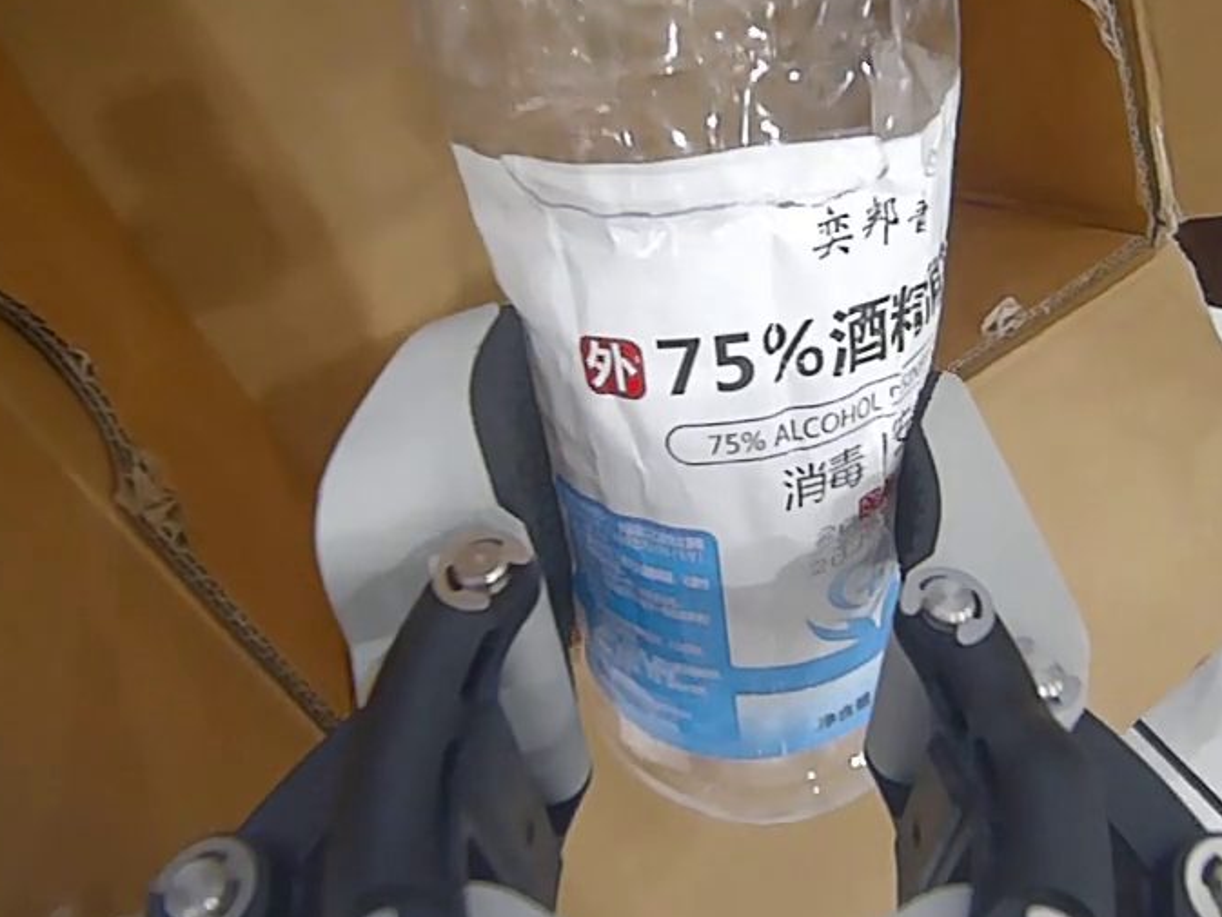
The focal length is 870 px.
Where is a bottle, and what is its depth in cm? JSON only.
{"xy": [705, 151], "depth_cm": 8.7}
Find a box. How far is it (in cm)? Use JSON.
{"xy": [138, 28], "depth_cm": 28.0}
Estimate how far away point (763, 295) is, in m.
0.095
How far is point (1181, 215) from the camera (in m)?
0.283
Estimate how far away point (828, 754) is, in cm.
13.6
